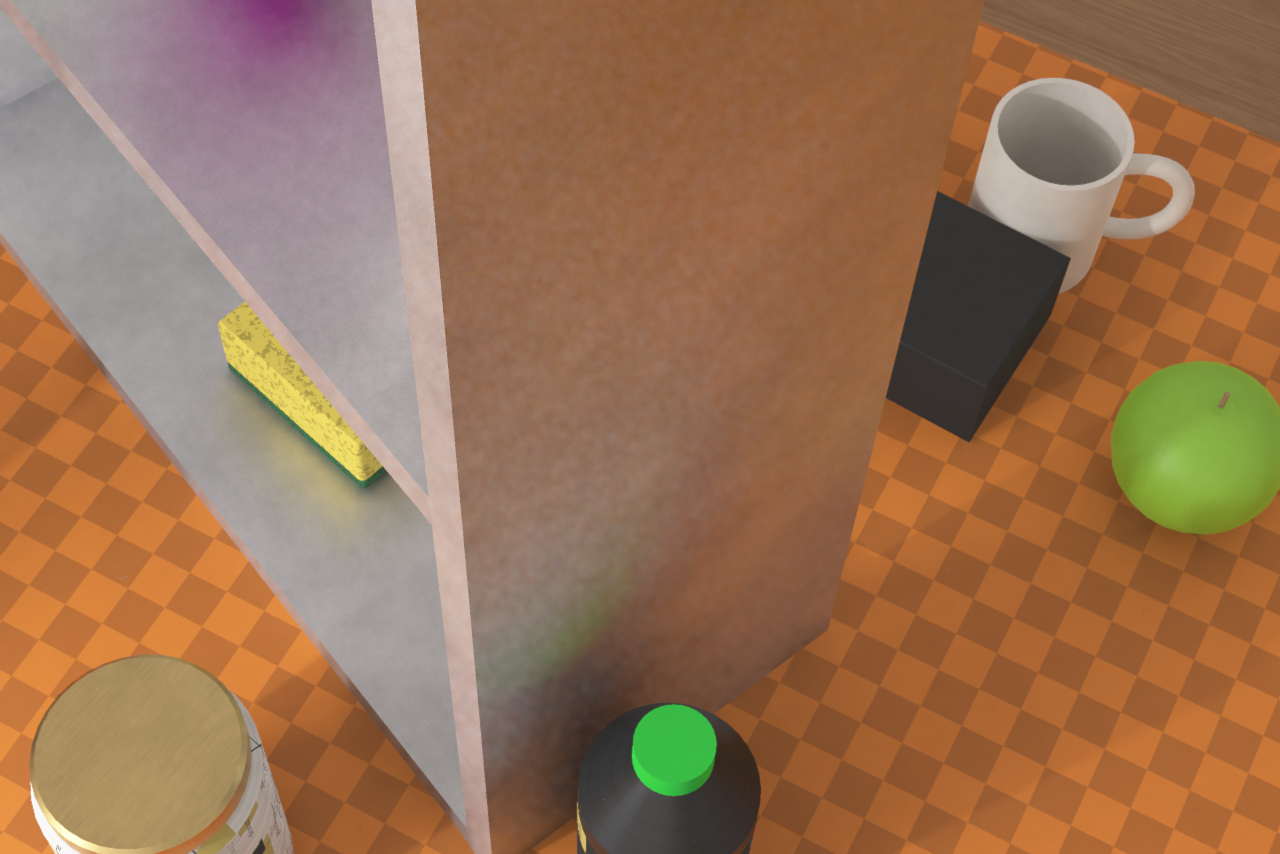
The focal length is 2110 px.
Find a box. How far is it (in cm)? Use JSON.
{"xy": [971, 315], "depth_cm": 96.9}
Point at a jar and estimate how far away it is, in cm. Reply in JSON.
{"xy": [153, 766], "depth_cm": 76.4}
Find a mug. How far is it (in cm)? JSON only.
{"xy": [1069, 152], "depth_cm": 103.3}
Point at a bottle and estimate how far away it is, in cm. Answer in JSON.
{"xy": [667, 785], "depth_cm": 75.3}
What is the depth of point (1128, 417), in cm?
94.1
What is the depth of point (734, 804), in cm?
78.1
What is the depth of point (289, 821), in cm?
88.8
